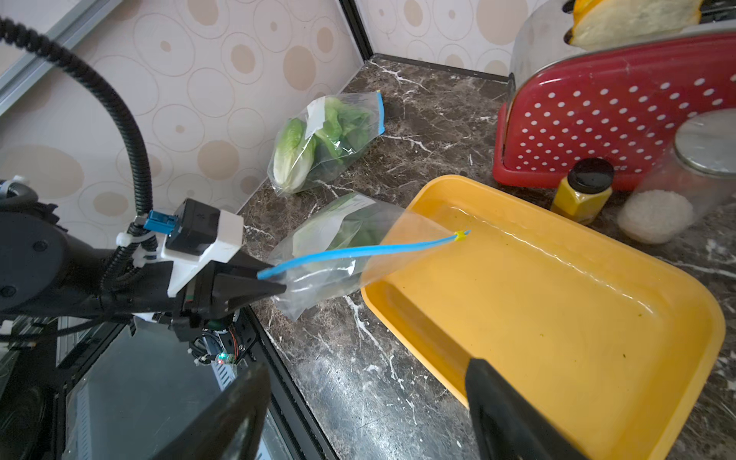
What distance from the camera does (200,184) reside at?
703mm

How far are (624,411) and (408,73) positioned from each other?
735mm

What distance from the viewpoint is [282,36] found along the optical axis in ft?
2.23

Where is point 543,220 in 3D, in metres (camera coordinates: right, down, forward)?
(0.242, -0.009, 0.352)

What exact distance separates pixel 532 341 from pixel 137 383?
839mm

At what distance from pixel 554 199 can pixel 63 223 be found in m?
0.95

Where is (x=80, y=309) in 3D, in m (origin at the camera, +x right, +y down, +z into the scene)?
(-0.233, 0.062, 0.209)

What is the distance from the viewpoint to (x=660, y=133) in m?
0.29

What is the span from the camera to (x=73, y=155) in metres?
0.52

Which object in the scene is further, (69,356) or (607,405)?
(69,356)

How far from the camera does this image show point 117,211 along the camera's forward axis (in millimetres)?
610

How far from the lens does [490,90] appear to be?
0.56 m

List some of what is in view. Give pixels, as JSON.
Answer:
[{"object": "blue zip strip", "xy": [358, 250]}, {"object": "yellow slider", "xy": [459, 234]}]

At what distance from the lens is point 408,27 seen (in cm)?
67.8

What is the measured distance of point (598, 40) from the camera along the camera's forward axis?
0.29 m

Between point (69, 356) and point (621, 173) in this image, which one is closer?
point (621, 173)

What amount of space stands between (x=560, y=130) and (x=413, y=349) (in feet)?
1.07

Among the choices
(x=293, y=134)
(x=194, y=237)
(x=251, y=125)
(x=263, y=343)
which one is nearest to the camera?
(x=194, y=237)
